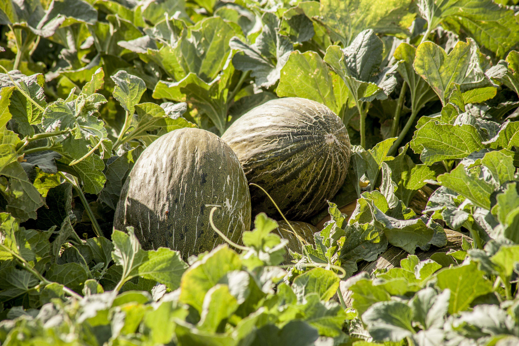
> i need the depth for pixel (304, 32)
84.8 cm
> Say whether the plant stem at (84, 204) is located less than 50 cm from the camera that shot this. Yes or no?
No
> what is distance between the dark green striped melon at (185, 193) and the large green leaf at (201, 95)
25.9 cm
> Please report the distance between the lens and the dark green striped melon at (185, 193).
61.6 cm
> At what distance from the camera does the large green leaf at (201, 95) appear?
82.6 cm
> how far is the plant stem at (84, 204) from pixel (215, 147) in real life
17.8 cm
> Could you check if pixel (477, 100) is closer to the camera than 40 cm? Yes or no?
No
